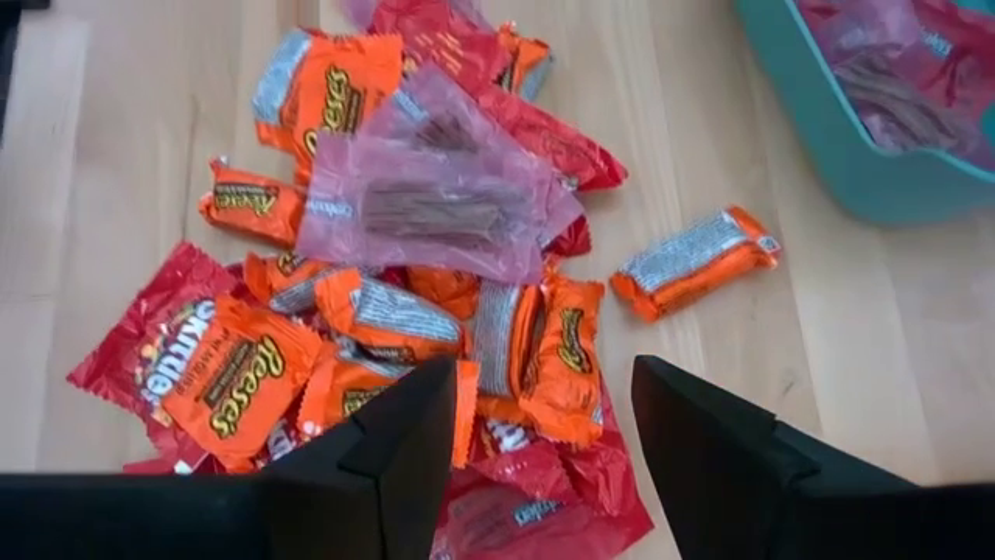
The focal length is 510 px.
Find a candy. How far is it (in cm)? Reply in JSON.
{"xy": [695, 262], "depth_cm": 22.9}
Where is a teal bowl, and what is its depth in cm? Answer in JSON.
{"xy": [913, 187], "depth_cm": 19.6}
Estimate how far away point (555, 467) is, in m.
0.202
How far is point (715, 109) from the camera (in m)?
0.265
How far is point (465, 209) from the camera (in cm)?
23.0
